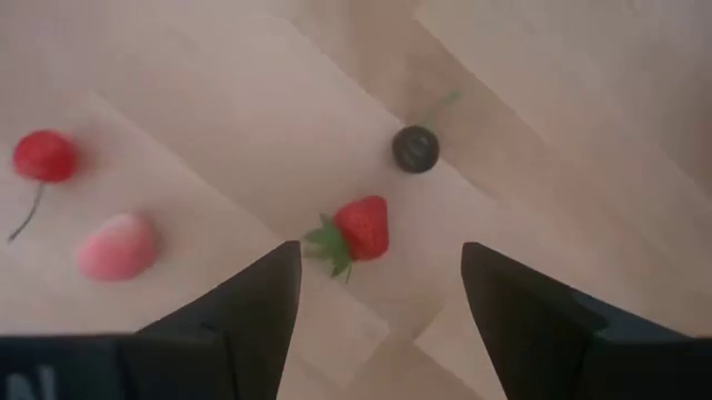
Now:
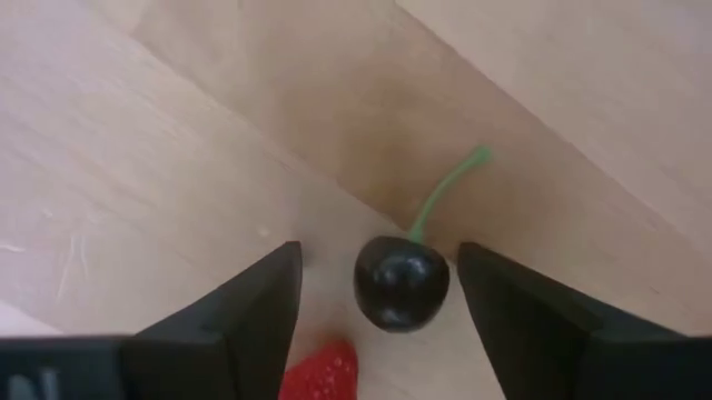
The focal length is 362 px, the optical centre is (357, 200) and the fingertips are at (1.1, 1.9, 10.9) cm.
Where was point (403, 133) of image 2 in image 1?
[418, 82]
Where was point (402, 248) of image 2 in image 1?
[417, 133]
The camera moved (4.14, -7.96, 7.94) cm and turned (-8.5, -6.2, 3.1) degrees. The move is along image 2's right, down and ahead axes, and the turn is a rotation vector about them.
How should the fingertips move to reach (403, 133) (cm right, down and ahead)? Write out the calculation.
In image 1: (418, 82)
Lens distortion: small
Without the rotation = (418, 82) rotated by (8.5, 6.2, -3.1) degrees = (456, 11)
Shift in y = 11 - 133 = -122 px
Pixels from centre = 11 - 200 = -189 px
Depth = (focal length * move down - pixels from centre * move ahead) / shift = (362 * (-7.96) - (-189) * 7.94) / (-122) = (-2881.52 - (-1500.66)) / (-122) = -1380.86 / (-122) = 11.3 cm
Right of the camera = (x - centre x) * depth / focal length = (403 - 357) * 11.3 / 362 = 1.4 cm
Down from the camera = (y - centre y) * depth / focal length = (133 - 200) * 11.3 / 362 = -2.1 cm
Offset = (right, down, depth) - fingertips = (1.4, -2.1, 11.3) - (1.1, 1.9, 10.9) = (0.3, -4.0, 0.4) cm
Is that point where the fingertips would close? no
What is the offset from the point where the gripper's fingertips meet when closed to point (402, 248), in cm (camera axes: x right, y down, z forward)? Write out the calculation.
In image 1: (417, 133)
Lens distortion: small
Without the rotation = (417, 133) rotated by (8.5, 6.2, -3.1) degrees = (456, 68)
Shift in y = 68 - 248 = -180 px
Pixels from centre = 68 - 200 = -132 px
Depth = (focal length * move down - pixels from centre * move ahead) / shift = (362 * (-7.96) - (-132) * 7.94) / (-180) = (-2881.52 - (-1048.08)) / (-180) = -1833.44 / (-180) = 10.2 cm
Right of the camera = (x - centre x) * depth / focal length = (402 - 357) * 10.2 / 362 = 1.3 cm
Down from the camera = (y - centre y) * depth / focal length = (248 - 200) * 10.2 / 362 = 1.4 cm
Offset = (right, down, depth) - fingertips = (1.3, 1.4, 10.2) - (1.1, 1.9, 10.9) = (0.2, -0.5, -0.7) cm
Is that point where the fingertips would close? yes
